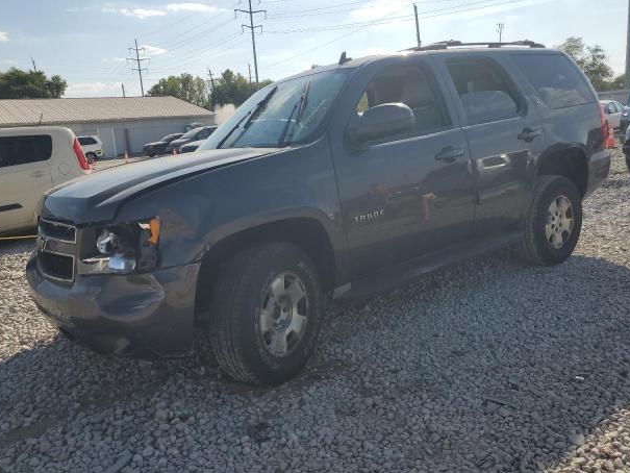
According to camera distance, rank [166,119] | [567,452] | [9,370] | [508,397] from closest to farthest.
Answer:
[567,452], [508,397], [9,370], [166,119]

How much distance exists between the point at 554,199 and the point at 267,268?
311cm

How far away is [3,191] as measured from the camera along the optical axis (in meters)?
7.98

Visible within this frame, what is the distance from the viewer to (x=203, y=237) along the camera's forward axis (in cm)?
278

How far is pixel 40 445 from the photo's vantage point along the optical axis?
2.78 metres

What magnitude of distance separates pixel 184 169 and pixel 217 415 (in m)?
1.39

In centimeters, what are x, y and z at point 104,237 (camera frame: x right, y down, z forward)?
(-108, 0, 276)

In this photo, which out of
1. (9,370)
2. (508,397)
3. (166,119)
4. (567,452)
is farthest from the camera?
(166,119)

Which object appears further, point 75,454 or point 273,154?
point 273,154

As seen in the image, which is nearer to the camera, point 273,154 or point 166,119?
point 273,154

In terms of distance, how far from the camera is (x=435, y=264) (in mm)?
3941

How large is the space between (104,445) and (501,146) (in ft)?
11.6

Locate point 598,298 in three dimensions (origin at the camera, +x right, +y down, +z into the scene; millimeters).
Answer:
(2241, 490, 4219)

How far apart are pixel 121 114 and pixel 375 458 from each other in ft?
163

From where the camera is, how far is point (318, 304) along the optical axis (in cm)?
330

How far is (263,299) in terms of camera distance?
3.01 m

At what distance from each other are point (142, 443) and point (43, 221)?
4.73ft

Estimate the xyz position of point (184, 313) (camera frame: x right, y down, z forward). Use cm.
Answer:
(-68, 40, 281)

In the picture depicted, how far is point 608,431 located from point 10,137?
28.5 feet

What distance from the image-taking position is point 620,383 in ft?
9.73

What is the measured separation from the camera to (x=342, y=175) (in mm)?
3362

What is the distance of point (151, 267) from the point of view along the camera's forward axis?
2.70 metres

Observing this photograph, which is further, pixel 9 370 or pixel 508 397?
pixel 9 370
